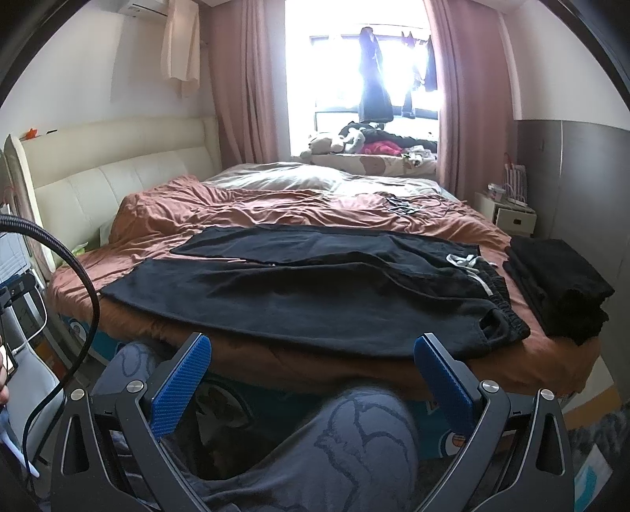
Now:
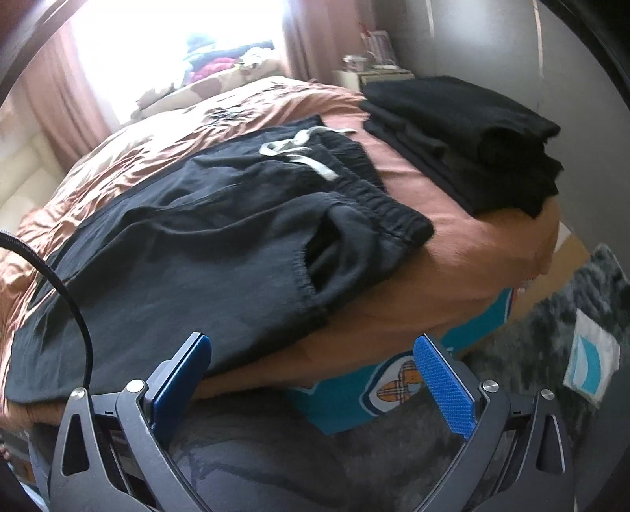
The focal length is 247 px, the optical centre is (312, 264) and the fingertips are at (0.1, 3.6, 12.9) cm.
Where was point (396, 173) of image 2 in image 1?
[517, 303]
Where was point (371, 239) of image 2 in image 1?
[508, 328]
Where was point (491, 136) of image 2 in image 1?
[567, 294]
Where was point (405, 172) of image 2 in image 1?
[521, 303]
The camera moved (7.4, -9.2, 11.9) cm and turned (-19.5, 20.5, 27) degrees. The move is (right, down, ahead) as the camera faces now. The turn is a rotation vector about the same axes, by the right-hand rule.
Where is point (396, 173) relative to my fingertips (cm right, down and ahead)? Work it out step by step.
Same point in image 1: (517, 303)
Lens distortion: too large to triangulate
Depth by eye ≈ 26.7 cm
Right of the camera ≈ 10.0 cm
Down from the camera ≈ -10.7 cm
Offset = (right, down, depth) − fingertips = (10.0, -10.7, 26.7) − (0.1, 3.6, 12.9) = (9.9, -14.3, 13.8) cm
If I closed now, would that point be between the fingertips? no
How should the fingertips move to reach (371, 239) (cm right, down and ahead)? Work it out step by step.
Same point in image 1: (508, 328)
Lens distortion: too large to triangulate
Depth by eye ≈ 17.2 cm
Right of the camera = (x − centre x) × depth / focal length = (371 − 312) × 17.2 / 247 = 4.1 cm
Down from the camera = (y − centre y) × depth / focal length = (239 − 264) × 17.2 / 247 = -1.7 cm
Offset = (right, down, depth) − fingertips = (4.1, -1.7, 17.2) − (0.1, 3.6, 12.9) = (4.0, -5.3, 4.3) cm
If I closed now, would that point be between the fingertips? no
